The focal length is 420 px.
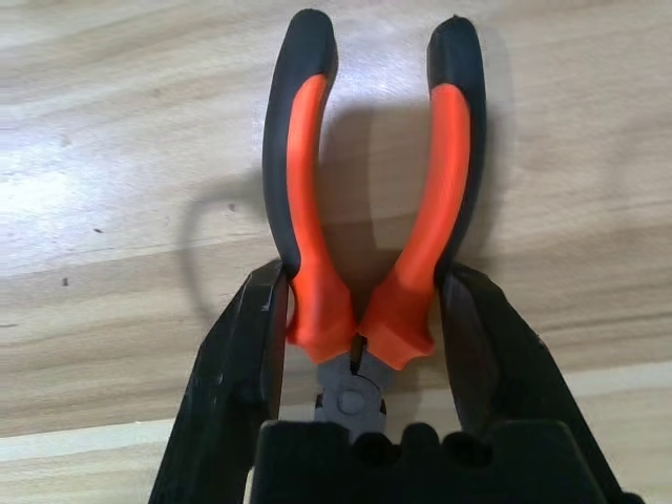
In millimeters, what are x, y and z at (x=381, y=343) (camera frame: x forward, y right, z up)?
(115, 14, -25)

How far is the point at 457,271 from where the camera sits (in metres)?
0.113

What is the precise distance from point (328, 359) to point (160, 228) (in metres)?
0.066

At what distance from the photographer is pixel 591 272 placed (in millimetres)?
121

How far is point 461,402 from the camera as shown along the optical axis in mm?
102

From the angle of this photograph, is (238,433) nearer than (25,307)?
Yes

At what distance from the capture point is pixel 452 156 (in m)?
0.103

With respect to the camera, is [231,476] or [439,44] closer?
[231,476]

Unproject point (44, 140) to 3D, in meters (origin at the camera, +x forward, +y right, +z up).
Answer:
(0.129, -0.089, 0.035)

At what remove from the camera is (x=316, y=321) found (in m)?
0.113

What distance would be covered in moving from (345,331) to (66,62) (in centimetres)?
11.5

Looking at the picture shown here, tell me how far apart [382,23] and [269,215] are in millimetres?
61

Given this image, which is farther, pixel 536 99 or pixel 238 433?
pixel 536 99

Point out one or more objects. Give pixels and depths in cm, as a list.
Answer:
- pliers [433,215]: 10.6 cm

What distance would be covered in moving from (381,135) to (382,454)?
8.6 cm

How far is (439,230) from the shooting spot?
0.349 feet

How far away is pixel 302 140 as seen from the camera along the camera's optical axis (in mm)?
104

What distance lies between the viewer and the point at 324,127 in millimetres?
121
